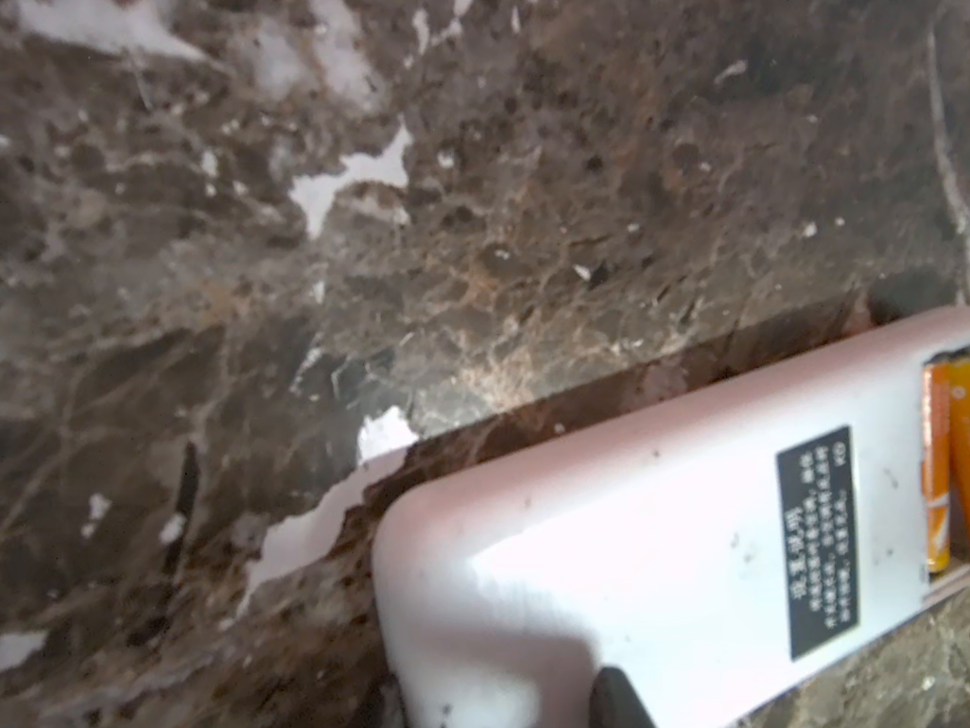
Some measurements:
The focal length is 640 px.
If the robot moves its gripper to the left, does the gripper head away from the white remote control at <635, 541>? yep
Which vertical direction in the image leads the gripper away from the white remote control at <635, 541>? down
